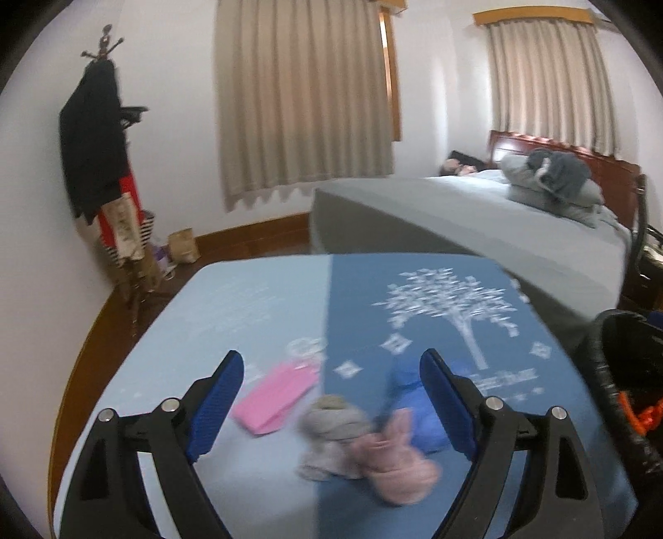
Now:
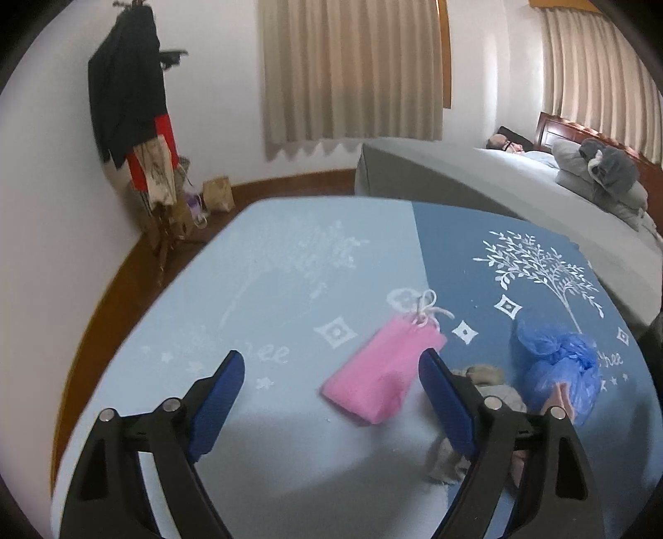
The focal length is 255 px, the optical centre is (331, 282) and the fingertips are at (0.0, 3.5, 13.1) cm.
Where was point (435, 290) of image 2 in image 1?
[328, 337]
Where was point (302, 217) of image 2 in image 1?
[238, 280]
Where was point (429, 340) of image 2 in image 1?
[306, 378]
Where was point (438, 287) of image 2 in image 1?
[331, 334]
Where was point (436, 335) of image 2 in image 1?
[310, 374]
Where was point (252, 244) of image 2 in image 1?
[196, 307]
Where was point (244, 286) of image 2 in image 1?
[188, 342]
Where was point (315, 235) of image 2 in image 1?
[245, 295]
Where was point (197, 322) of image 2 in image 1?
[157, 370]
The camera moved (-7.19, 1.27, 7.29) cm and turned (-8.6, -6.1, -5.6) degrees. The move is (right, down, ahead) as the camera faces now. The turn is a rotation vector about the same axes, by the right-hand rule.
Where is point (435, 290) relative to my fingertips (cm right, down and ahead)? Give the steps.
Match in image 1: (328, 337)
Lens distortion: too large to triangulate
Estimated depth: about 22.1 cm
Right of the camera: about 9.6 cm
Down from the camera: about 0.8 cm
Offset = (right, down, depth) - fingertips = (9.6, 0.8, 22.1) - (0.0, 3.5, 13.1) = (9.6, -2.7, 9.0) cm
Would closing now pinch that exact spot? no
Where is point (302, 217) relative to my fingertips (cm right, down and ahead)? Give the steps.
Match in image 1: (238, 280)
Lens distortion: too large to triangulate
Estimated depth: about 35.2 cm
Right of the camera: about -4.1 cm
Down from the camera: about -9.2 cm
Offset = (right, down, depth) - fingertips = (-4.1, -9.2, 35.2) - (0.0, 3.5, 13.1) = (-4.1, -12.7, 22.1) cm
Would closing now pinch that exact spot? no
